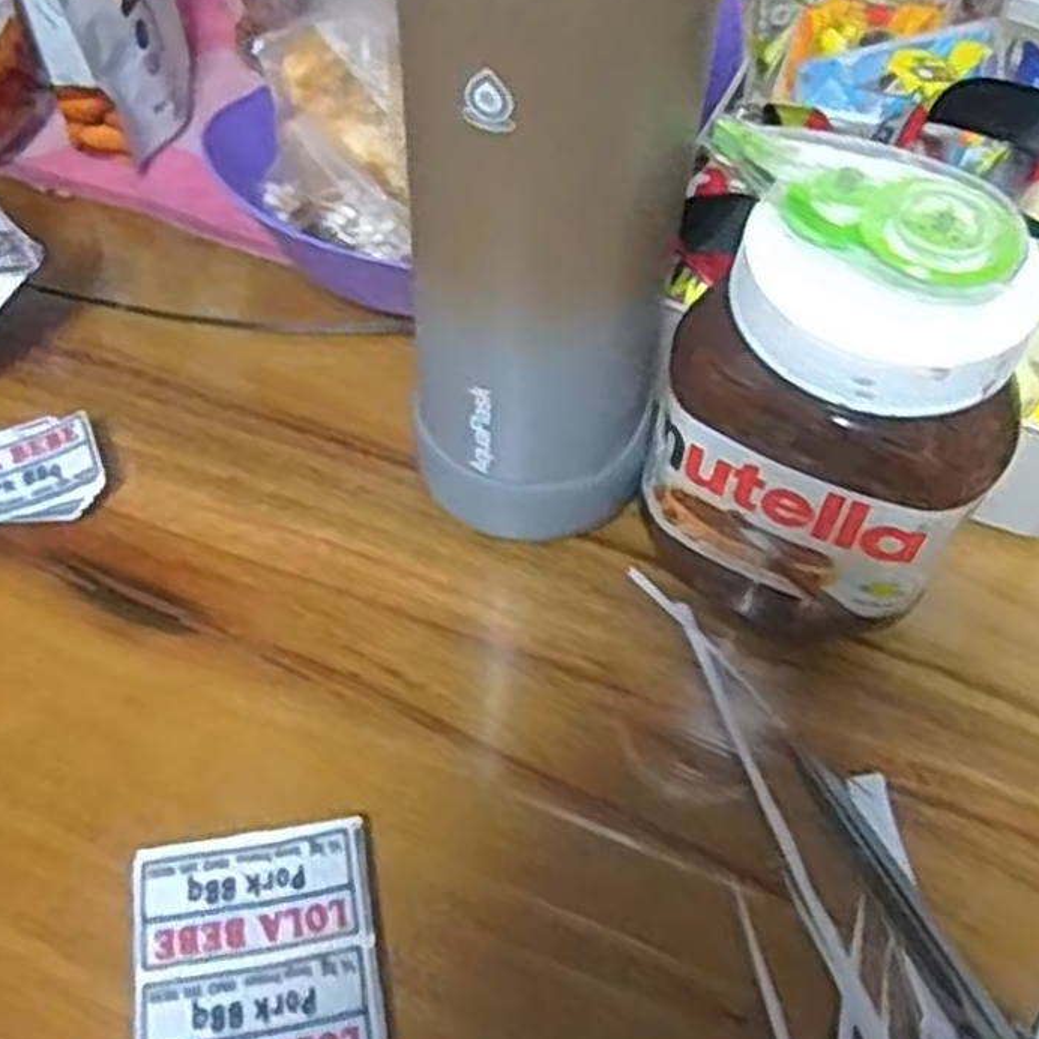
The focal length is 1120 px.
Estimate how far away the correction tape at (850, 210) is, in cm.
31.8
